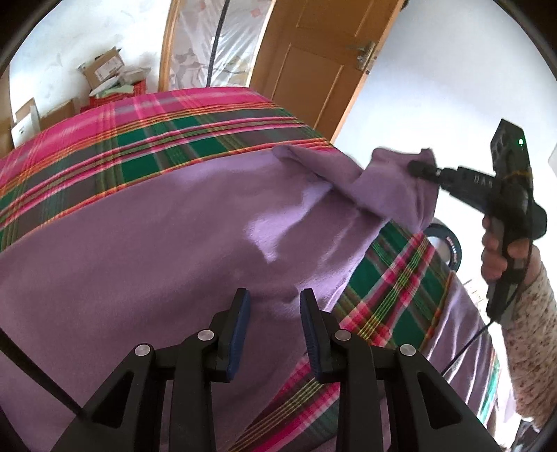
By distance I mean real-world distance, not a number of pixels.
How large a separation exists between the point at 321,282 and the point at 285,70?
1555 millimetres

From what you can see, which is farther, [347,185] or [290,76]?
[290,76]

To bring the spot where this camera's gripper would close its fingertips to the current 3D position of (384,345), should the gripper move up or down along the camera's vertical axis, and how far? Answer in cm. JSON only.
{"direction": "down", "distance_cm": 4.9}

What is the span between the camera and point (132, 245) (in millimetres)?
129

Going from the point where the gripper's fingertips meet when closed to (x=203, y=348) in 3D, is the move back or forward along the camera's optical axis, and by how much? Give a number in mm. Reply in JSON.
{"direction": "back", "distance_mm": 62}

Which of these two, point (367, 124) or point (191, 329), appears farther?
point (367, 124)

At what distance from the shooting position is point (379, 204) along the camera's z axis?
198 mm

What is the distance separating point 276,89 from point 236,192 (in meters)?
1.519

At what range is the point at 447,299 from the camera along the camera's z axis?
0.186m

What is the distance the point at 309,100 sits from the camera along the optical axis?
109.8 centimetres

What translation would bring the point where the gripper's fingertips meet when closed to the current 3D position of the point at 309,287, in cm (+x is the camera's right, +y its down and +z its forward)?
(2.2, -0.2, 1.5)

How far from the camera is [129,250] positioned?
12.6 cm

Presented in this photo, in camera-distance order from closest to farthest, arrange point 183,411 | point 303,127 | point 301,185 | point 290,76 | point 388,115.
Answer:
point 183,411, point 301,185, point 303,127, point 388,115, point 290,76

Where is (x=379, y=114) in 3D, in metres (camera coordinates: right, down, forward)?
(0.619, -0.760, 1.041)

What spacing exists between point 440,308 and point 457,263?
1215 millimetres

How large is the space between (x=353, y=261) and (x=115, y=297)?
0.597 feet

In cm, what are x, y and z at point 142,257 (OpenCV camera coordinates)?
(-9.3, 1.2, 12.6)

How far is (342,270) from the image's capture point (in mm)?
163

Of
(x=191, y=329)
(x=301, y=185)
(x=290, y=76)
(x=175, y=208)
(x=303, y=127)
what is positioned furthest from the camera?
(x=290, y=76)

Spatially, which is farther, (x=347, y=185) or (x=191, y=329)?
(x=347, y=185)

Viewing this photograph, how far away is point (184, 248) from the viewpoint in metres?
0.139

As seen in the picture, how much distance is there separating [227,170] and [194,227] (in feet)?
0.245

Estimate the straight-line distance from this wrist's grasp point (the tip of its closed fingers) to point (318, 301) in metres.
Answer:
0.033

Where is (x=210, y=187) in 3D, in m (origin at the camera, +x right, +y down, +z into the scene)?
(-0.059, -0.046, 0.179)

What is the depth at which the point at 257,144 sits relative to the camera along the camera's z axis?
9.78 inches

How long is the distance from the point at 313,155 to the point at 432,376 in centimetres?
21.8

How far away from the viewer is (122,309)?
101 mm
